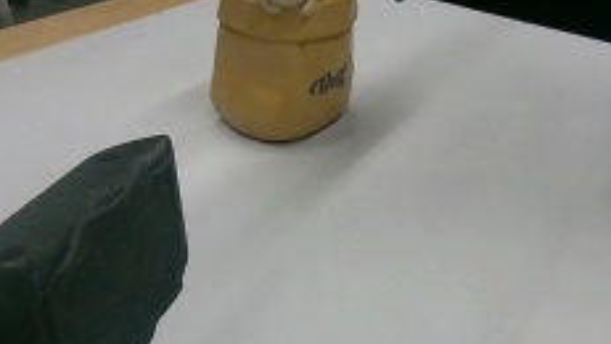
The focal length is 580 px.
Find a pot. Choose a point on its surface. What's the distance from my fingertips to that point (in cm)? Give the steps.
Where the fingertips would meet: at (442, 195), depth ≈ 11.2 cm
Pot: at (281, 67), depth ≈ 30.1 cm
Ahead = object depth - fingertip depth = 30.1 - 11.2 = 18.9 cm
Right of the fingertips ≈ -6.8 cm
Down from the fingertips ≈ -6.4 cm
Distance = √(ahead² + right² + down²) = √(18.9² + (-6.8)² + (-6.4)²) = 21.1 cm
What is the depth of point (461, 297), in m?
0.242
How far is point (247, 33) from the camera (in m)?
0.295
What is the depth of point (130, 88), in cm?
36.5
